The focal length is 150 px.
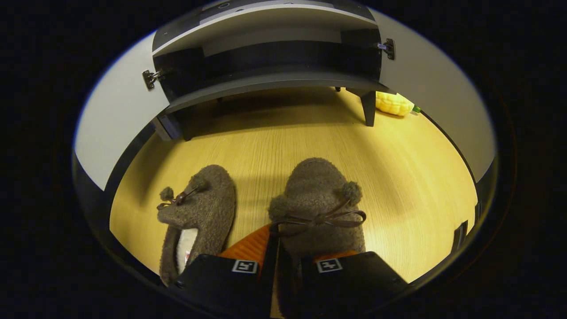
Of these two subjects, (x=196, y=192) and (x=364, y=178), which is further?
(x=364, y=178)

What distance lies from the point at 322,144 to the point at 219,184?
0.622ft

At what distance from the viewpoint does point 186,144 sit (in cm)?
29.9

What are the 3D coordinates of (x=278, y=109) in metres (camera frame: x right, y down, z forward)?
(-0.016, -0.164, 0.358)

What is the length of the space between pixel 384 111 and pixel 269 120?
34.0 centimetres

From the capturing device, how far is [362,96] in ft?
0.82

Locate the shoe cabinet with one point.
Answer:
(269, 84)

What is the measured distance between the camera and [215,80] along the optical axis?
301 mm

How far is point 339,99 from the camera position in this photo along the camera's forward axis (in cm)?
38.4

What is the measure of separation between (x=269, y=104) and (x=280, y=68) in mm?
127

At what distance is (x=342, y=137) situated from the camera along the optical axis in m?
0.26

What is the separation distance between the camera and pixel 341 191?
5.17 inches

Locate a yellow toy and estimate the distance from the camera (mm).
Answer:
(393, 103), 276 mm

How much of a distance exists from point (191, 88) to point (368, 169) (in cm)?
49.2

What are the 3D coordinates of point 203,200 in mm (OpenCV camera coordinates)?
(-89, 46, 133)

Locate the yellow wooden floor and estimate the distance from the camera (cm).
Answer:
(288, 137), 27.5 cm

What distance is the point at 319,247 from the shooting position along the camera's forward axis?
9.0 cm

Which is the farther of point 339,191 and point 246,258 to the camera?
point 339,191

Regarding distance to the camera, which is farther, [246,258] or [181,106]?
[181,106]

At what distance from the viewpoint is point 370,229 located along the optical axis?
143 millimetres
